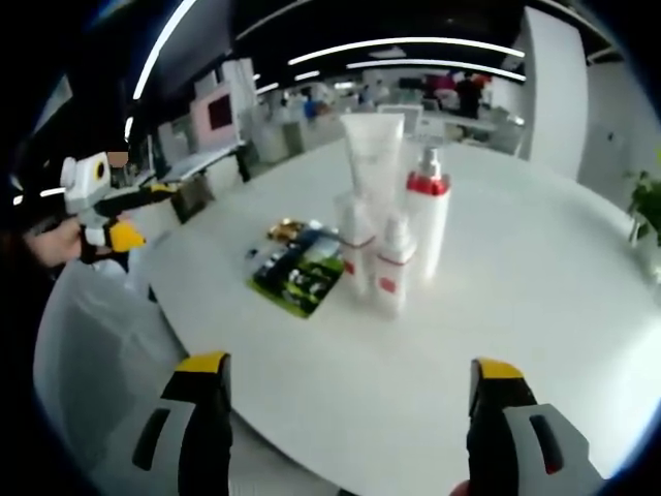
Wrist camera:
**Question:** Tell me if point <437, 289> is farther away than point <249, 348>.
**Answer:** yep

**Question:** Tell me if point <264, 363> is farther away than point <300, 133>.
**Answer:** nope

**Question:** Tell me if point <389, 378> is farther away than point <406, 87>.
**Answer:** nope

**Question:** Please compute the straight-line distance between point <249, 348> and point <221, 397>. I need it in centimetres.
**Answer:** Around 16.0 cm.

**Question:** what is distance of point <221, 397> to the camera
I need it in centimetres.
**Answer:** Around 6.4 cm.

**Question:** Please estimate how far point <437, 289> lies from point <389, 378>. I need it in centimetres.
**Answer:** Around 12.0 cm.

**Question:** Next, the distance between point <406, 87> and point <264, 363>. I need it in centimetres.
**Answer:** Roughly 403.2 cm.

